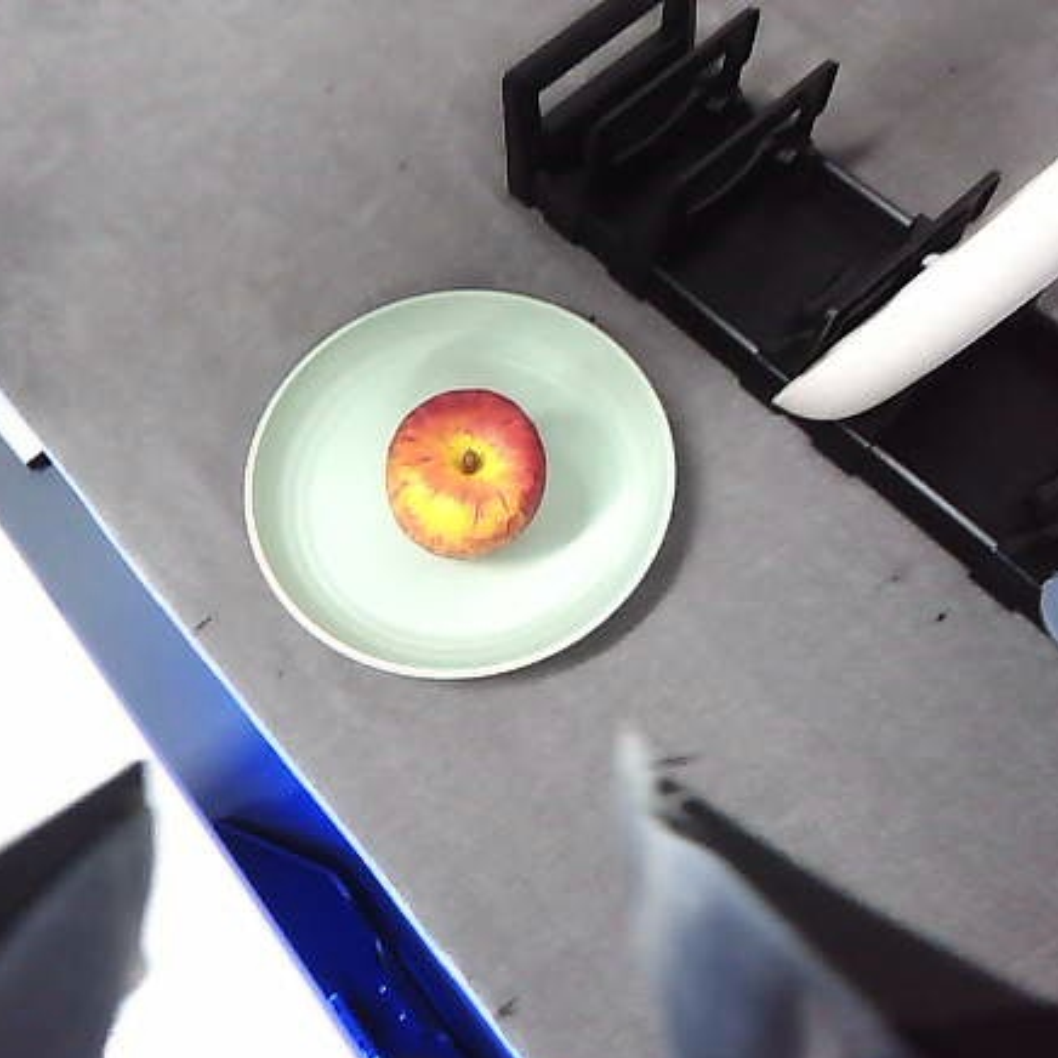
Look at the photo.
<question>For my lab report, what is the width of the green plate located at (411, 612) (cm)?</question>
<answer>It measures about 19.8 cm.</answer>
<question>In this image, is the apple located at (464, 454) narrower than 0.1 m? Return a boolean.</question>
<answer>True</answer>
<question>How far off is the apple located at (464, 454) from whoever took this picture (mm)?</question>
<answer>Around 466 mm.</answer>
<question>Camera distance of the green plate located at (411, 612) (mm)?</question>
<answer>Its depth is about 504 mm.</answer>
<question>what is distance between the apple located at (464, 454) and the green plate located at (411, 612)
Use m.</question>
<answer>Looks like 0.081 m.</answer>
